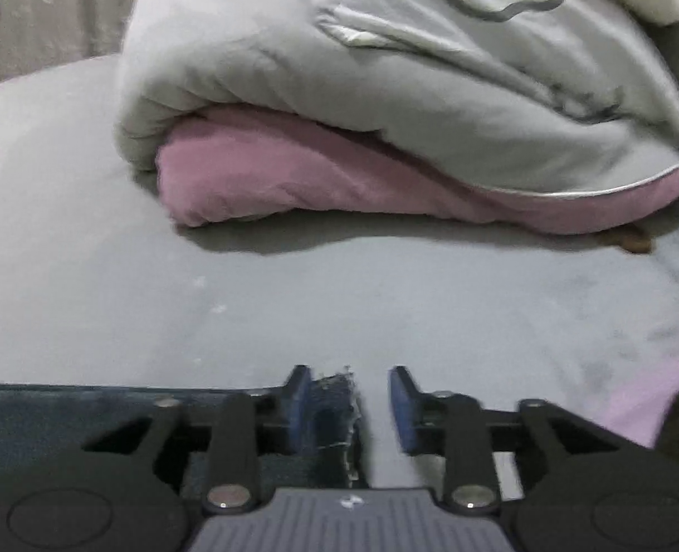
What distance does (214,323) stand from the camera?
0.770 ft

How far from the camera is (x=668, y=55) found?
0.308m

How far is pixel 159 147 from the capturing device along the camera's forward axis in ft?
1.109

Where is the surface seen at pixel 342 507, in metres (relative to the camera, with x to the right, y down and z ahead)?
(0.000, 0.035, 0.056)

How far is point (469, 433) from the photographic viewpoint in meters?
0.077

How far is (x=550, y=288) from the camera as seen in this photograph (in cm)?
26.7

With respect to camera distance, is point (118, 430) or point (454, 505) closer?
point (454, 505)

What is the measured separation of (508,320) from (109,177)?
1.294 feet

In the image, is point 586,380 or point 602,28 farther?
point 602,28

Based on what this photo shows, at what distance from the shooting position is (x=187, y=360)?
8.36 inches

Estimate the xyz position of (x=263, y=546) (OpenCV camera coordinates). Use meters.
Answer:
(-0.011, 0.036, 0.047)

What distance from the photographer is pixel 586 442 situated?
0.072 meters

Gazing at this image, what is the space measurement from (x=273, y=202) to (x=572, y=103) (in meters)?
0.250

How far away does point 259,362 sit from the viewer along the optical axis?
8.44 inches

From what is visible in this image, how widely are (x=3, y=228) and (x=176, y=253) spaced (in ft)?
0.718

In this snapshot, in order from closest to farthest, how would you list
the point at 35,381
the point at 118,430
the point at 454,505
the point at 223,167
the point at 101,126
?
the point at 454,505, the point at 118,430, the point at 35,381, the point at 223,167, the point at 101,126

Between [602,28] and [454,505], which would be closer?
[454,505]

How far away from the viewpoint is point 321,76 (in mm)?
237

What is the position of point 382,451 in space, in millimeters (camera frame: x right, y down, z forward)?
(19, 78, 173)

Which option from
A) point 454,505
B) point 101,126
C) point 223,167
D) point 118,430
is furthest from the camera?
point 101,126

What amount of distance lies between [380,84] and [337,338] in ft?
0.518

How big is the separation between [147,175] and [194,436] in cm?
36.4

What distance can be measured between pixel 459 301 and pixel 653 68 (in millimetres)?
300
